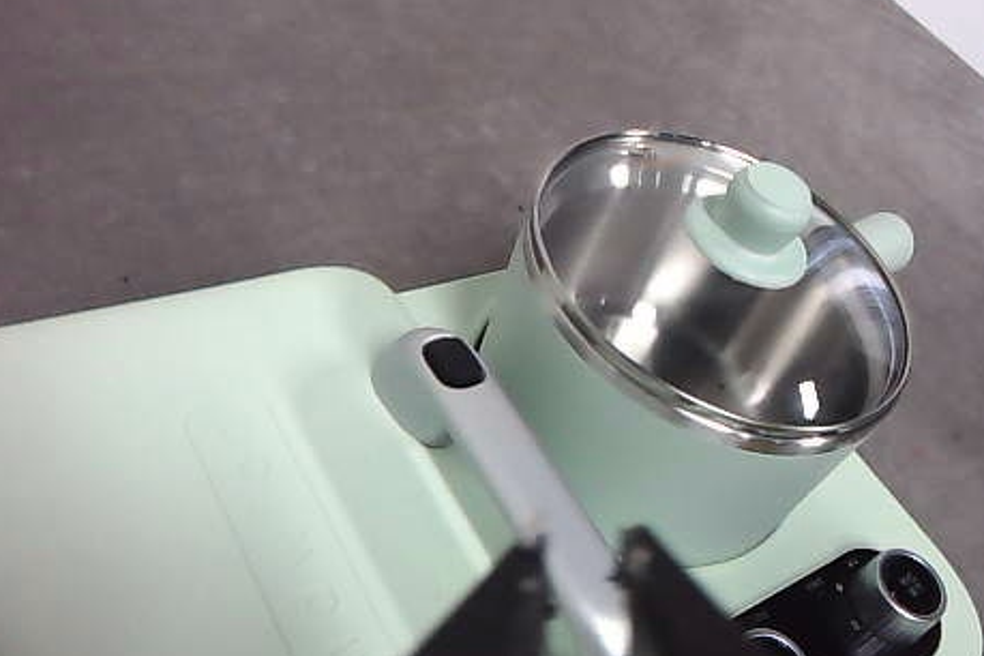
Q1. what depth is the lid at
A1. 35.4 cm

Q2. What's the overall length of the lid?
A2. 15.2 cm

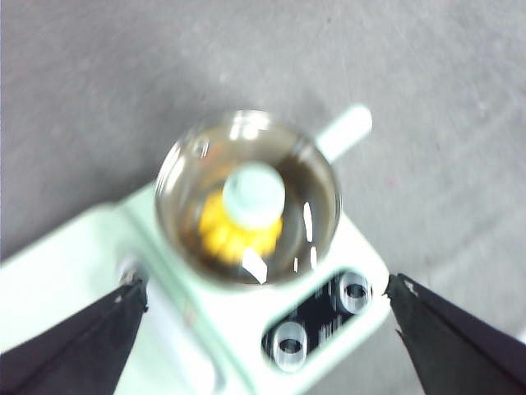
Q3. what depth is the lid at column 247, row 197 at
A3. 27.4 cm

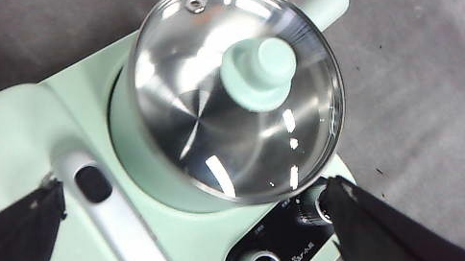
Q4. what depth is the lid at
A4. 26.9 cm

